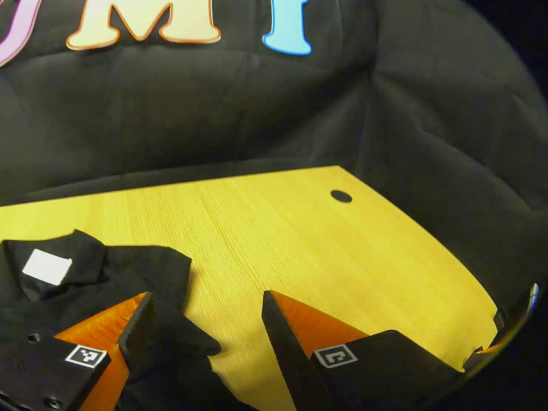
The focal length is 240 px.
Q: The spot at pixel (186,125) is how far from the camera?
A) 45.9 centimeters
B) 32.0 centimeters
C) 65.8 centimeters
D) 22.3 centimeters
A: A) 45.9 centimeters
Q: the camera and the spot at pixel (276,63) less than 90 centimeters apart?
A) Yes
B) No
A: A) Yes
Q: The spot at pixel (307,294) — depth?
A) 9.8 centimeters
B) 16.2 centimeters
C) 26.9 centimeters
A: C) 26.9 centimeters
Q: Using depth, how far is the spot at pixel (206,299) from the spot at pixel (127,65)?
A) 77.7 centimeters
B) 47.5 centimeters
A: B) 47.5 centimeters
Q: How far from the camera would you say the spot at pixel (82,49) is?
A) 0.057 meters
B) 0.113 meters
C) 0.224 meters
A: C) 0.224 meters
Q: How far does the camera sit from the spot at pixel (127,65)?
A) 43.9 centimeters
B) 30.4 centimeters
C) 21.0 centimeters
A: B) 30.4 centimeters
